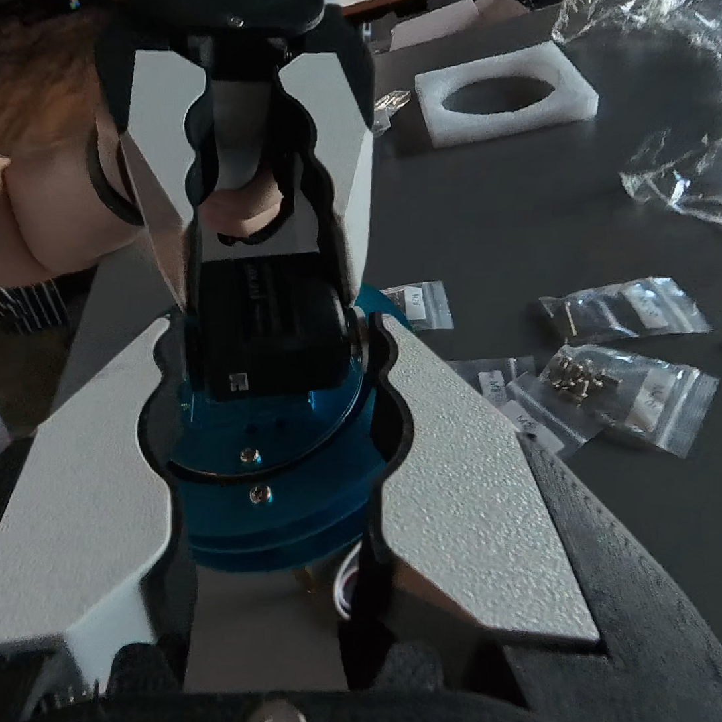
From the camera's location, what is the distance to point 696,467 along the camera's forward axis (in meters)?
0.229

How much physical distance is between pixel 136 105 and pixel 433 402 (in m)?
0.139

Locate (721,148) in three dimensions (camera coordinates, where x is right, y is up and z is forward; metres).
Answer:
(0.205, 0.123, 0.348)

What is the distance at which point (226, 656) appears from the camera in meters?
0.196

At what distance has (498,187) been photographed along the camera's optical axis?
1.243 feet

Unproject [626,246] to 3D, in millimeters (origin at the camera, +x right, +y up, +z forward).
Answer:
(142, 63, 321)

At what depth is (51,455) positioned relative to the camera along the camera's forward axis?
0.265 feet

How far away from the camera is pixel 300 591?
0.211 meters

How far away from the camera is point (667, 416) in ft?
0.787

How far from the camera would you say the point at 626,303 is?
286 mm

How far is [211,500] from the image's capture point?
15.7cm

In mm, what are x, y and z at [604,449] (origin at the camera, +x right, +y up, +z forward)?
(97, -37, 238)

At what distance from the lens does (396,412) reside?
10.1 centimetres

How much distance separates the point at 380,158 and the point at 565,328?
22.4 centimetres

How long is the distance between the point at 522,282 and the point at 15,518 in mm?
287

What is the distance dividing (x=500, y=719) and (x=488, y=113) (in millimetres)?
470
